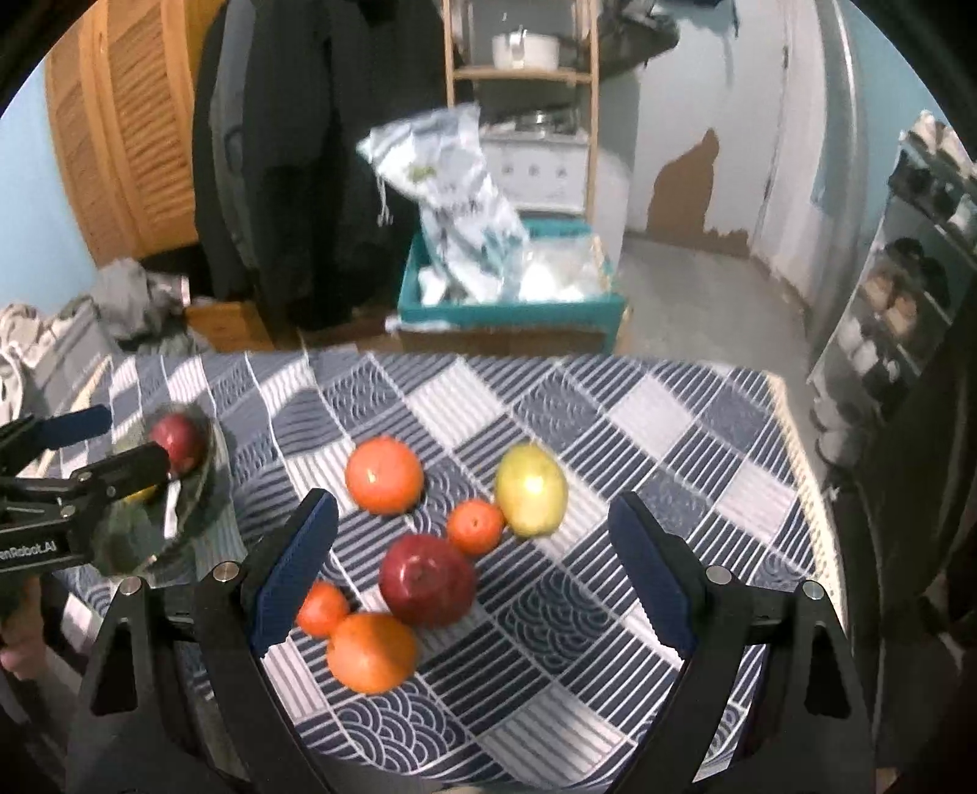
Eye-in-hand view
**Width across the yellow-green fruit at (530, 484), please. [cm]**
roughly 5.6 centimetres

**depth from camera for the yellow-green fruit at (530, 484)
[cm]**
roughly 27.7 centimetres

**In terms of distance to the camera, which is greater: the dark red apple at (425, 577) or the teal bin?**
the teal bin

